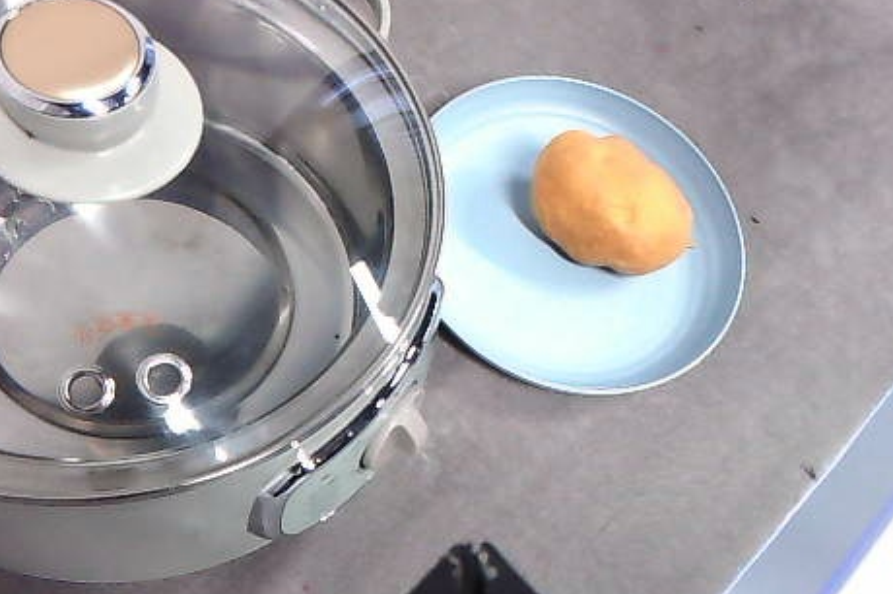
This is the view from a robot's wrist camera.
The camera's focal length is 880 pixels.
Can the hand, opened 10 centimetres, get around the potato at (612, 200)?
Yep.
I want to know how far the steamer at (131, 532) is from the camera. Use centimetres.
29.9 centimetres.
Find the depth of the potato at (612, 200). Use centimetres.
46.0 centimetres.
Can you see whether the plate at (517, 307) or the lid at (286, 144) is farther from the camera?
The plate.
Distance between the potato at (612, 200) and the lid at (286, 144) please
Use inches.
6.6 inches.
